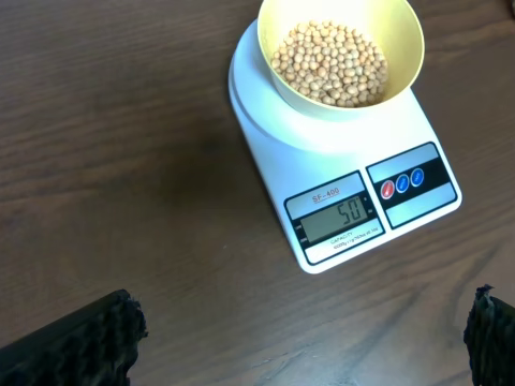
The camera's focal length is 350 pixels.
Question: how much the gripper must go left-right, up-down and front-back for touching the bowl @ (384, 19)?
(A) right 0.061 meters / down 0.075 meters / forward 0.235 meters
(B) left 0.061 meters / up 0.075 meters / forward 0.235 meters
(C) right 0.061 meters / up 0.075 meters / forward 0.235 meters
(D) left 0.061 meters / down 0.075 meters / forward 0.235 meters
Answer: (C)

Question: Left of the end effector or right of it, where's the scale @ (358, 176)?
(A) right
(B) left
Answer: (A)

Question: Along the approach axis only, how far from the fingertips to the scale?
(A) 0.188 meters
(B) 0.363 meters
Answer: (A)

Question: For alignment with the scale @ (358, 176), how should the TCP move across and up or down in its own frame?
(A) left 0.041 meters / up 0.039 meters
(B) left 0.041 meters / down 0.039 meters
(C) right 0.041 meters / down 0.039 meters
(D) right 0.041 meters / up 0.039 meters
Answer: (C)

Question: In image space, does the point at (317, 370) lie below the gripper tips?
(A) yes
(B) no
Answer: (A)

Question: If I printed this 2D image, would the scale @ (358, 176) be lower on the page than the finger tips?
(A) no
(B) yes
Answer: (A)

